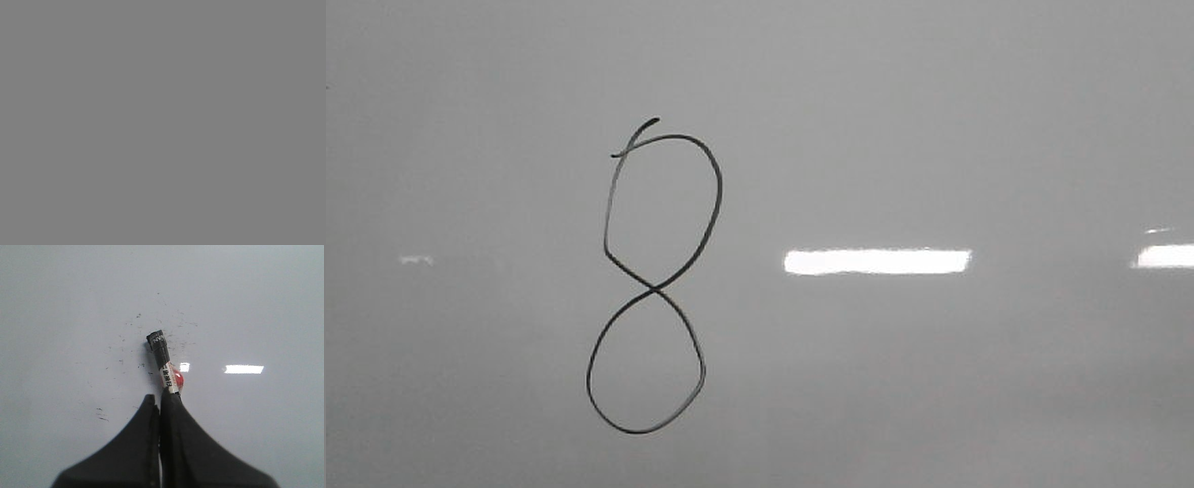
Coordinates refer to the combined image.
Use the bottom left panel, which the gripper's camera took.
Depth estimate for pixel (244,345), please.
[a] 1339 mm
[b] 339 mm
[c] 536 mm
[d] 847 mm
[b]
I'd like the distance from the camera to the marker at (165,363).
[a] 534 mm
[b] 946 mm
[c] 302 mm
[c]
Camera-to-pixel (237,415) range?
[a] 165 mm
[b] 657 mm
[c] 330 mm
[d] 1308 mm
[c]
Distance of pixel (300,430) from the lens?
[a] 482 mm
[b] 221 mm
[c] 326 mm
[c]
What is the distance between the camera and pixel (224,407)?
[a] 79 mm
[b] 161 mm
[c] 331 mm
[c]
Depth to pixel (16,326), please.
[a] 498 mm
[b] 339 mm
[b]
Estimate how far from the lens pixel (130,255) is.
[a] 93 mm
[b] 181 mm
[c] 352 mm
[c]
